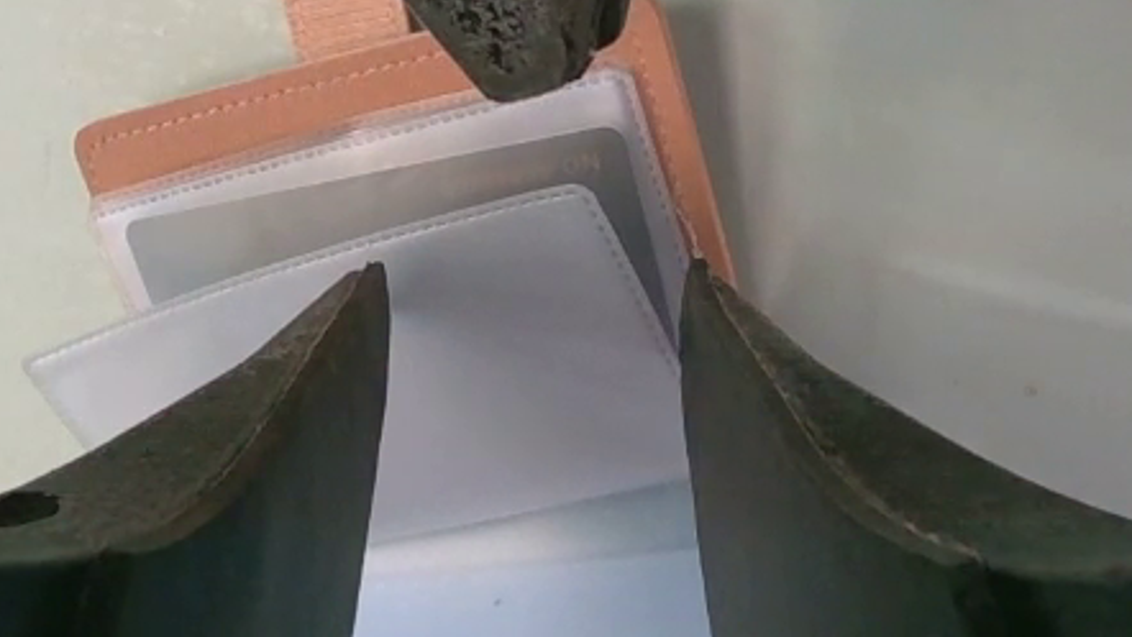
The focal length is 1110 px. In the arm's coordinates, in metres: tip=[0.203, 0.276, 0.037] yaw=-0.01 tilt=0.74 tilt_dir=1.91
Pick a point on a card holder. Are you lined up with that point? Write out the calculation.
Card holder: pixel (536, 425)
Spot straight below the gripper: (549, 277)
Offset right in the image: about -0.003 m
Offset up in the image: about -0.025 m
Image right, in the arm's axes = (cos(yaw), sin(yaw)) = (cos(-0.01), sin(-0.01)) = (1.000, -0.010)
Image up, in the arm's axes = (-sin(yaw), cos(yaw)) = (0.010, 1.000)
Move = offset right * image right + offset up * image up = -0.003 * (1.000, -0.010) + (-0.025) * (0.010, 1.000) = (-0.003, -0.025) m
Goal = tip + move = (0.203, 0.276) + (-0.003, -0.025) = (0.200, 0.251) m
Length of the move = sqrt((-0.003)^2 + (-0.025)^2) = 0.025 m
Lined up (within 0.02 m)? 0.025 >= 0.02, so no
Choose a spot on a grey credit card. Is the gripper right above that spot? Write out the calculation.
Grey credit card: pixel (203, 246)
Spot straight below the gripper: (549, 277)
Offset right in the image: about -0.061 m
Offset up in the image: about -0.003 m
Image right, in the arm's axes = (cos(yaw), sin(yaw)) = (cos(-0.01), sin(-0.01)) = (1.000, -0.010)
Image up, in the arm's axes = (-sin(yaw), cos(yaw)) = (0.010, 1.000)
Move = offset right * image right + offset up * image up = -0.061 * (1.000, -0.010) + (-0.003) * (0.010, 1.000) = (-0.061, -0.002) m
Goal = tip + move = (0.203, 0.276) + (-0.061, -0.002) = (0.142, 0.274) m
Length of the move = sqrt((-0.061)^2 + (-0.002)^2) = 0.061 m
Lined up (within 0.02 m)? 0.061 >= 0.02, so no
